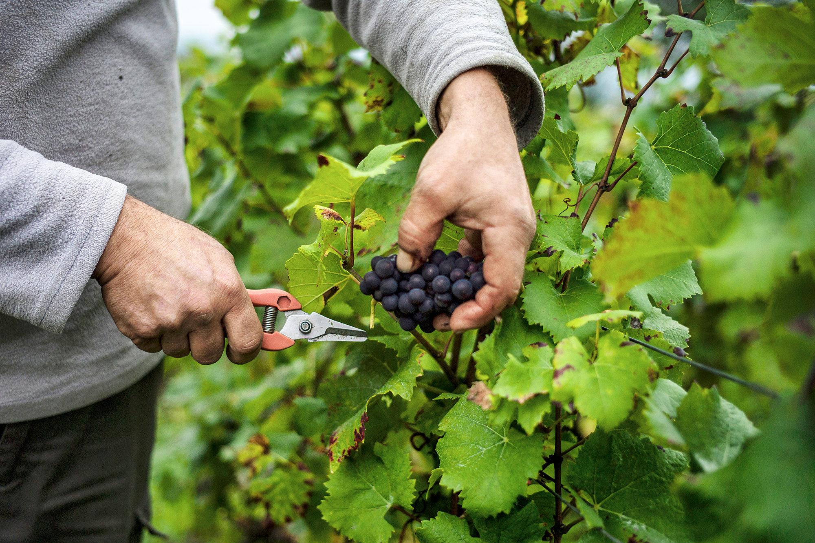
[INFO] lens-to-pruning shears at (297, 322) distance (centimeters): 56
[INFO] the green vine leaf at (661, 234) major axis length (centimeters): 12
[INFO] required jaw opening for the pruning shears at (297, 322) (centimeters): 4
